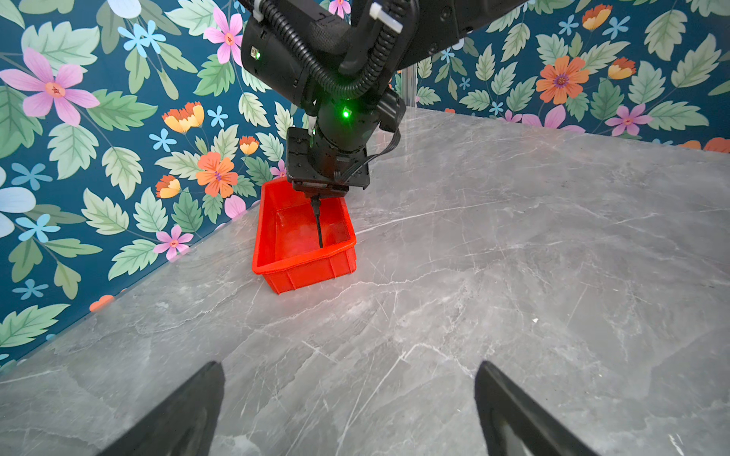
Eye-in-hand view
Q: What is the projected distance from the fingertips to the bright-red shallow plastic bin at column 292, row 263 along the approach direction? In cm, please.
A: 19.9 centimetres
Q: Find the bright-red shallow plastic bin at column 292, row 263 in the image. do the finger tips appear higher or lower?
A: lower
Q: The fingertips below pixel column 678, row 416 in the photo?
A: no
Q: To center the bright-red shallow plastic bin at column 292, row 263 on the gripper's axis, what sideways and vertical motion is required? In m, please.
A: 0.077 metres to the left, 0.090 metres down
